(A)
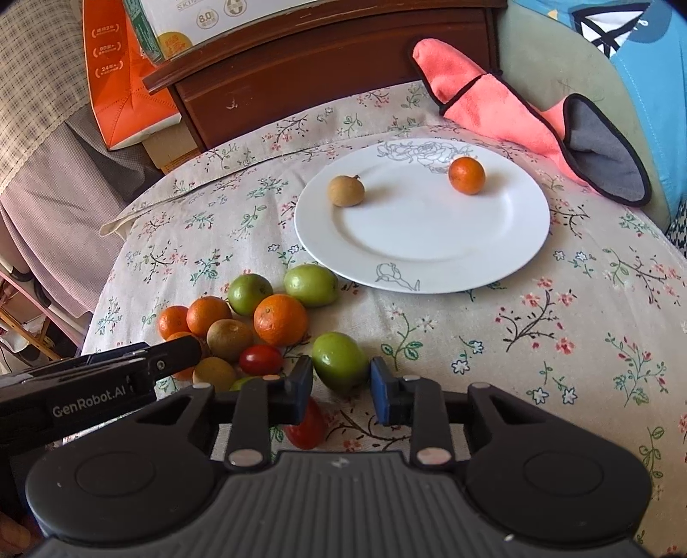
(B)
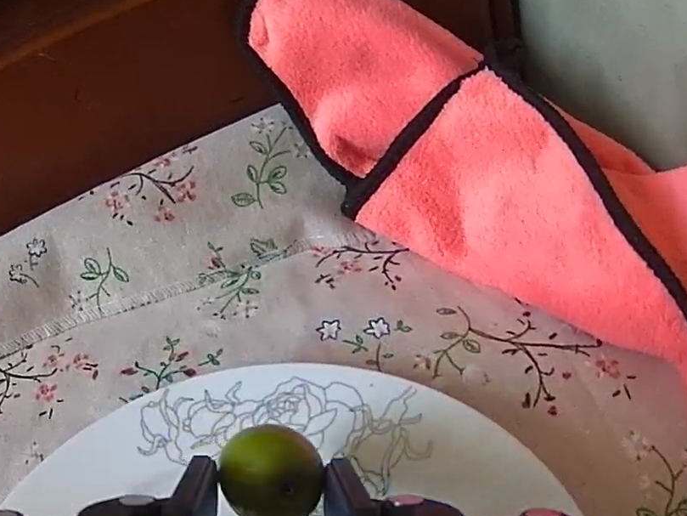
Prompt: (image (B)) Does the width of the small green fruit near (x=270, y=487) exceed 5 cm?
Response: Nope.

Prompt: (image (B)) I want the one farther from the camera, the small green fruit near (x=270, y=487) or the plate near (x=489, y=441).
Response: plate

